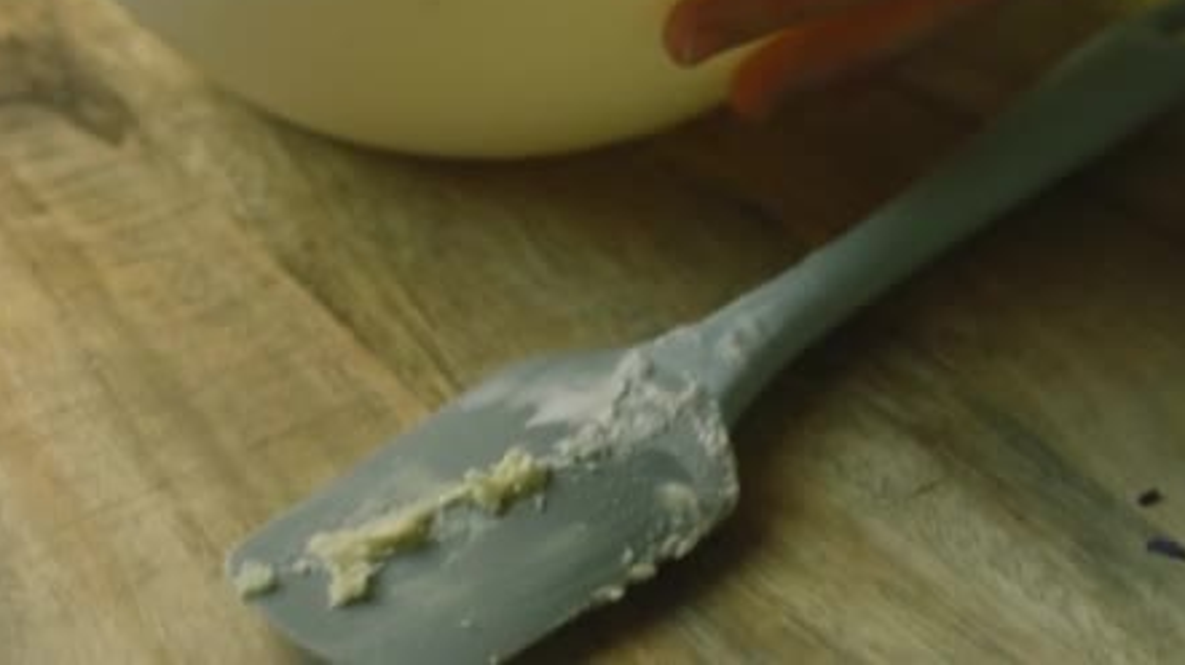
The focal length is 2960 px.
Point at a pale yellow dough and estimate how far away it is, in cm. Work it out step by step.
Location: (419, 521)
Edges: (325, 572), (542, 462)
Apparent size = √((542 - 325)² + (572 - 462)²) = 243 px
Actual size ≈ 4.7 cm
Distance = focal length · actual size / apparent size = 2960 · 4.7 / 243 = 57.3 cm
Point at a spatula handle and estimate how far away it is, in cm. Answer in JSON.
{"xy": [963, 189], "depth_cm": 65.0}
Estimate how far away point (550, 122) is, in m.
0.651
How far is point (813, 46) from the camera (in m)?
0.659
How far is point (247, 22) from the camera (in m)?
0.627
